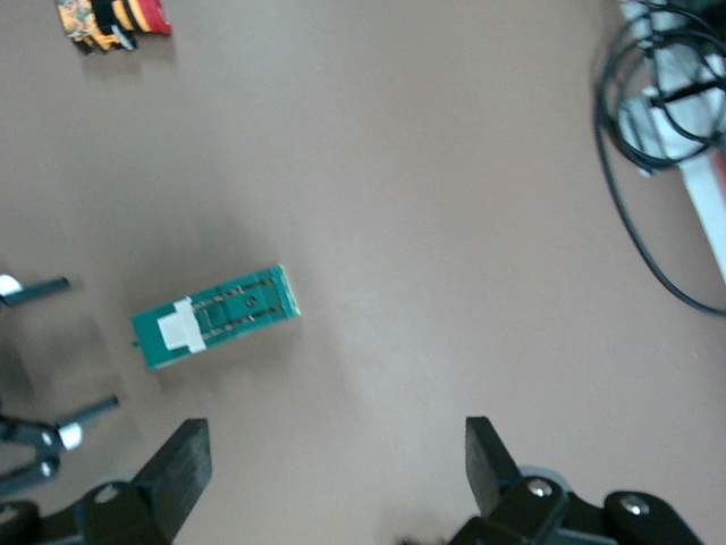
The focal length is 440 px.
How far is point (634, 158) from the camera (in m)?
0.421
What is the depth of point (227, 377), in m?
0.365
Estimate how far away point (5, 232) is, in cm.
34.9
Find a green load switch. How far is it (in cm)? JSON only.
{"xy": [187, 326], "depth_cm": 32.8}
